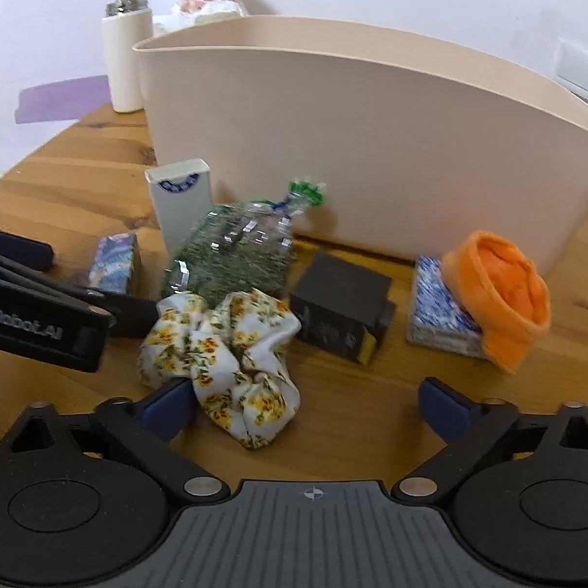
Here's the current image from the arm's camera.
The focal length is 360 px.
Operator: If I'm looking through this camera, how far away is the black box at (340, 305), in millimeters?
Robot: 156
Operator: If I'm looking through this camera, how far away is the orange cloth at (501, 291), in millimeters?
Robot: 155
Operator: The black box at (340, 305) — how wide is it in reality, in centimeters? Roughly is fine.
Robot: 5
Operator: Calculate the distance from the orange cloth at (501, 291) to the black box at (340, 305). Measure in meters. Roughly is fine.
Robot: 0.08
